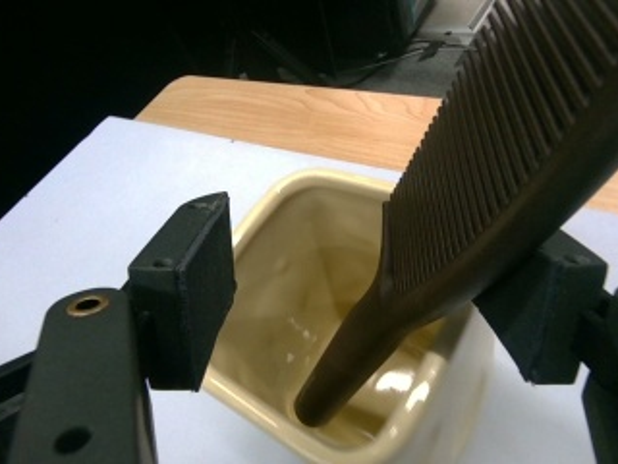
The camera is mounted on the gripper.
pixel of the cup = column 296, row 190
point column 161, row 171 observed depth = 0.380 m.
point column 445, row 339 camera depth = 0.089 m.
